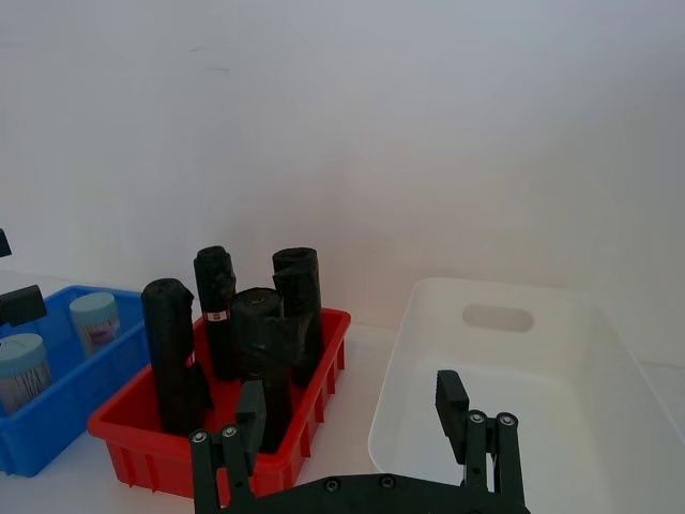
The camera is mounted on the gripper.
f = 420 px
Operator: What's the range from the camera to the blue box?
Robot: About 39.9 cm.
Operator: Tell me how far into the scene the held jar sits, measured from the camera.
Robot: I don't see the held jar anywhere in the frame.
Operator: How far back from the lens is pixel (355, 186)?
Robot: Estimated at 55.4 cm.
